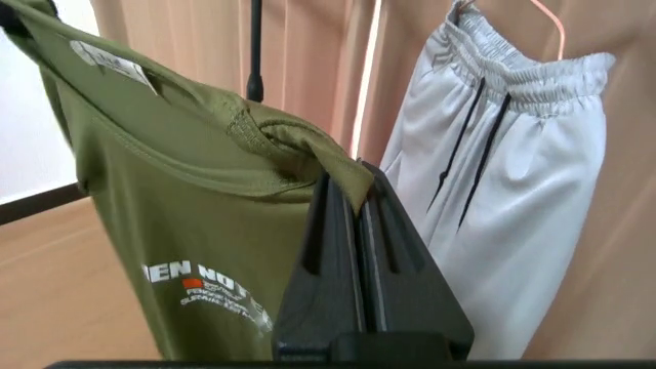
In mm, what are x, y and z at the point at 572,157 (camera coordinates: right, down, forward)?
(192, -23, 257)

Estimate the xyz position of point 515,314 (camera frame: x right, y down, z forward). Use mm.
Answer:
(190, 129, 332)

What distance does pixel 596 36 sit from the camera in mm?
443

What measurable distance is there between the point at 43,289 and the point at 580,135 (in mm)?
1583

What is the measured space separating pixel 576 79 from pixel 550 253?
0.147m

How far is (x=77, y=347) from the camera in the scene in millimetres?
1013

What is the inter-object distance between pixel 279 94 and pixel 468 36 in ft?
1.551

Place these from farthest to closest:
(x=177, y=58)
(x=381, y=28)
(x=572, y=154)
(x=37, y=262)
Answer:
(x=37, y=262) > (x=177, y=58) > (x=381, y=28) > (x=572, y=154)

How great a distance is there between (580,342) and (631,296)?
14.3 centimetres

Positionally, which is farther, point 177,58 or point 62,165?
point 62,165

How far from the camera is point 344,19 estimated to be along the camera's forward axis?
61.6 centimetres

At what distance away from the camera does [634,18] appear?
0.420 metres

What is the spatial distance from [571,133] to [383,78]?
16.11 inches

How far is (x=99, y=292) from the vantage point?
3.850 ft

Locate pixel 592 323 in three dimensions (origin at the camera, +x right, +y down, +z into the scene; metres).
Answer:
(0.488, 0.251, 0.601)

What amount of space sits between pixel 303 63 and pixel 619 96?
524 millimetres

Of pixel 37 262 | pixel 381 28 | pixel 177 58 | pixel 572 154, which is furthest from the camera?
pixel 37 262

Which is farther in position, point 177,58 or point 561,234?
point 177,58

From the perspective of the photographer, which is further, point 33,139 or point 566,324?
point 33,139

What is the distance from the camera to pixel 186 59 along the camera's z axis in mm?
874

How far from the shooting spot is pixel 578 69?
260 mm

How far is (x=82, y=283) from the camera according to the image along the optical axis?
1205mm

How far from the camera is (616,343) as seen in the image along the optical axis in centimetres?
59.4
